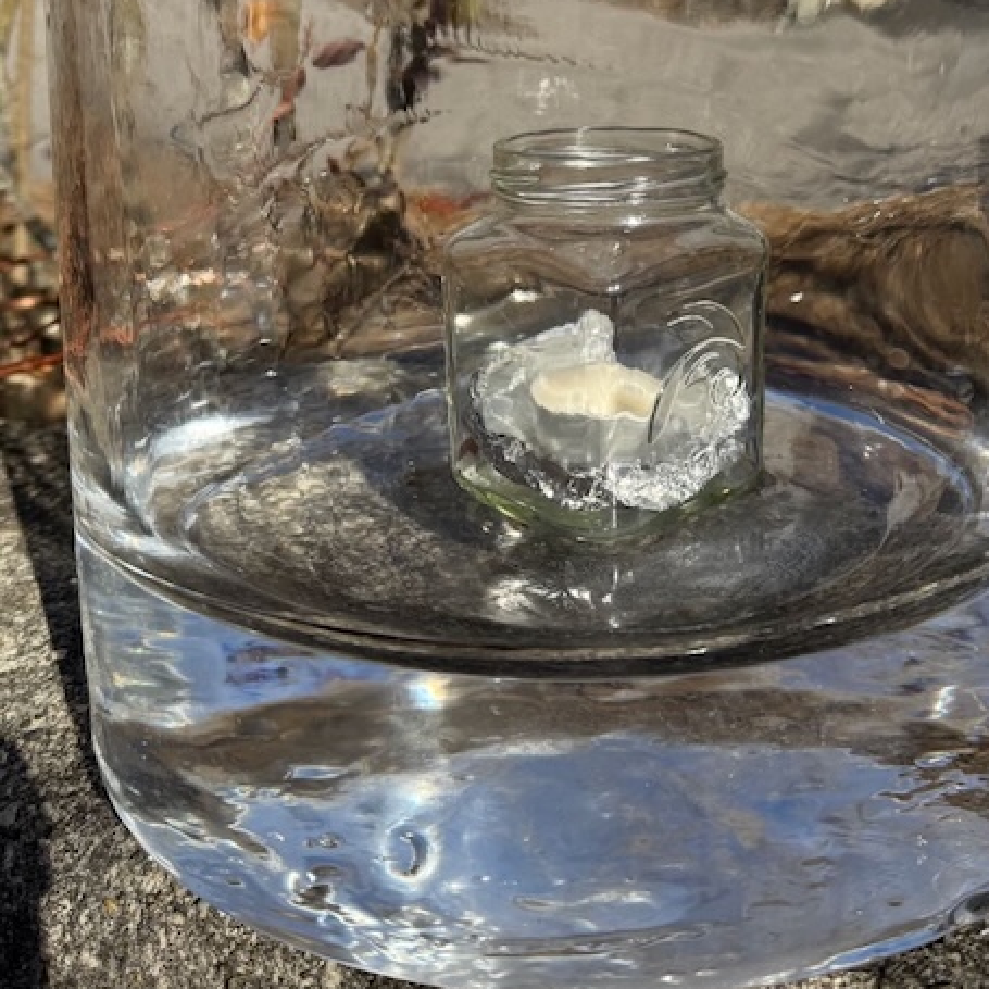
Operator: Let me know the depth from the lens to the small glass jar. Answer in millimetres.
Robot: 468
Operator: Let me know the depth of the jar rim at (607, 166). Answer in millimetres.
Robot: 476
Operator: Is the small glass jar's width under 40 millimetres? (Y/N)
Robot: N.
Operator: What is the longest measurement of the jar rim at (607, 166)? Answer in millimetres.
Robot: 45
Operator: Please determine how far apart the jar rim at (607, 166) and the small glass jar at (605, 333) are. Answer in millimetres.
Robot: 33
